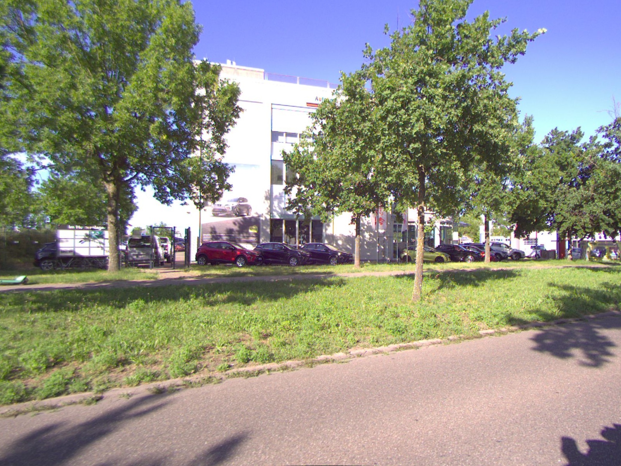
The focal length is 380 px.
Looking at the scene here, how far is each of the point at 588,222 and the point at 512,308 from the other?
35130mm

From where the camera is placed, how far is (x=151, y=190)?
20274mm

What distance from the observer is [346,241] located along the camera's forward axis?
30617 mm

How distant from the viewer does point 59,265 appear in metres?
18.5

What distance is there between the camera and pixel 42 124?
511 inches

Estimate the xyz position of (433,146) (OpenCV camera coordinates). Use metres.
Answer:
(2.81, -1.89, 8.61)

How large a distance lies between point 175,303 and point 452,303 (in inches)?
258

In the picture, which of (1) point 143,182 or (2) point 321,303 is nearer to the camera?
(2) point 321,303

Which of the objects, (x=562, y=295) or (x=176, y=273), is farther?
(x=176, y=273)

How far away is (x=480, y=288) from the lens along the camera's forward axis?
11.7 meters

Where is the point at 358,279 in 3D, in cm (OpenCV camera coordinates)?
(175, 161, 1390)

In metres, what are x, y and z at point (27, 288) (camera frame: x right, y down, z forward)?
(-7.58, 1.43, 10.64)

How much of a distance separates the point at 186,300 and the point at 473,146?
7.74 metres

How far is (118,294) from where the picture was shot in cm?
969

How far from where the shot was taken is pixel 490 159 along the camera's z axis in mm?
10382

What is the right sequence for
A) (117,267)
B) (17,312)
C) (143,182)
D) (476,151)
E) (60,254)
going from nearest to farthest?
(17,312), (476,151), (117,267), (60,254), (143,182)

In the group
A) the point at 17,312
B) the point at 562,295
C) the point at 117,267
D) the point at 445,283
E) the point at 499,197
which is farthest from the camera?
the point at 499,197

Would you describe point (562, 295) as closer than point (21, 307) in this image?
No

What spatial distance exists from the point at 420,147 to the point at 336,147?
1.98m

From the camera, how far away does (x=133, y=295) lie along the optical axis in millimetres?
9666

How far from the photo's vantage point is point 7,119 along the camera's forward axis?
12122mm

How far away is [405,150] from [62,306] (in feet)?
27.4

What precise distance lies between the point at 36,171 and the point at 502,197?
27346 mm
